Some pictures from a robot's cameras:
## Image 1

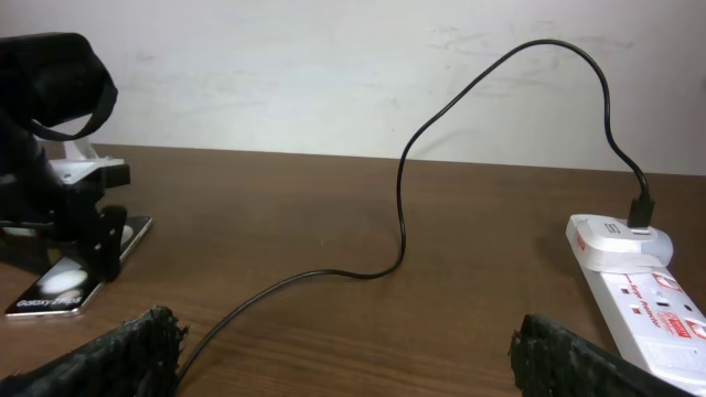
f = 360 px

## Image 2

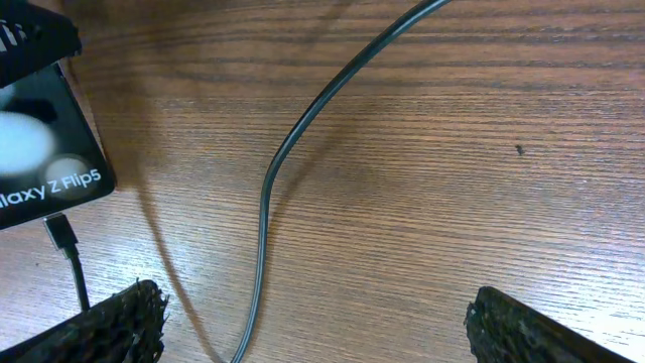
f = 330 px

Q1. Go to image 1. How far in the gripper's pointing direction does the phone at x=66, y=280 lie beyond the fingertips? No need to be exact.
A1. 23 centimetres

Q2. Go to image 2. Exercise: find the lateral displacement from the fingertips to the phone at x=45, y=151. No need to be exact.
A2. 15 centimetres left

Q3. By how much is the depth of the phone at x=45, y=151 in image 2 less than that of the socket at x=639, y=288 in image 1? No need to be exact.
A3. 12 centimetres

